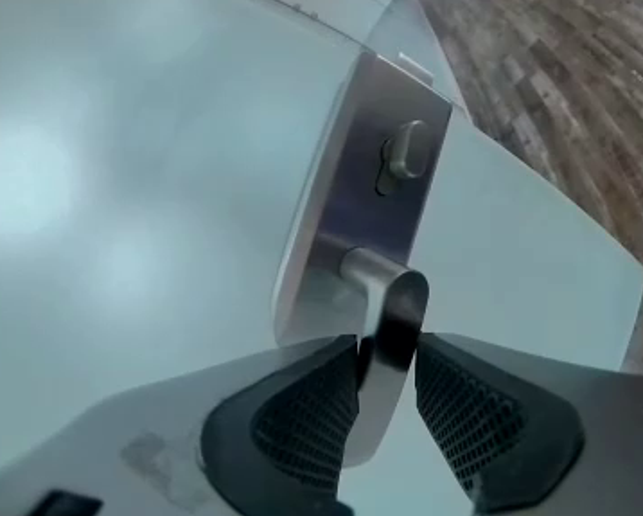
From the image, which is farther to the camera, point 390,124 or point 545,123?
point 545,123

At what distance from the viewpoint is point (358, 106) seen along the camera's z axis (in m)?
0.12

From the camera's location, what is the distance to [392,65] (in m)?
0.12

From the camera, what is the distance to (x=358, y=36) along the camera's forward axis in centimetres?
115.9

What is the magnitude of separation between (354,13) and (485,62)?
92.3 cm

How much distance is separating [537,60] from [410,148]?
1596 millimetres

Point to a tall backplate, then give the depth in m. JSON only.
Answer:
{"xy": [342, 204], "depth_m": 0.134}

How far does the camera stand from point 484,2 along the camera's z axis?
1234mm

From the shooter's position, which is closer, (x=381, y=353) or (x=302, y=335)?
(x=381, y=353)

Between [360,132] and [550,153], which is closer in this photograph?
[360,132]

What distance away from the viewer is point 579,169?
2.338 ft

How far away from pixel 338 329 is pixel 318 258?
41mm

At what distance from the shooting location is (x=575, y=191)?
0.73 meters

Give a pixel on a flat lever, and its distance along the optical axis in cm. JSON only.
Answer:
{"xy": [394, 308], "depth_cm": 10.4}

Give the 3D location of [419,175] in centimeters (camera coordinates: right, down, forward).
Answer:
(4.9, -4.1, 12.6)

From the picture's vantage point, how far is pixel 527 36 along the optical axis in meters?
0.91

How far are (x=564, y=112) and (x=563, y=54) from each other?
0.36 meters

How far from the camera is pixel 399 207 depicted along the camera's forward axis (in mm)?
136

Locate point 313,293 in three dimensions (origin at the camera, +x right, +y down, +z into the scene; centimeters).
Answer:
(-0.4, 1.8, 14.2)

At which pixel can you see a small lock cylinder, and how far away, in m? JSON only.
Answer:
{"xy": [406, 157], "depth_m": 0.123}
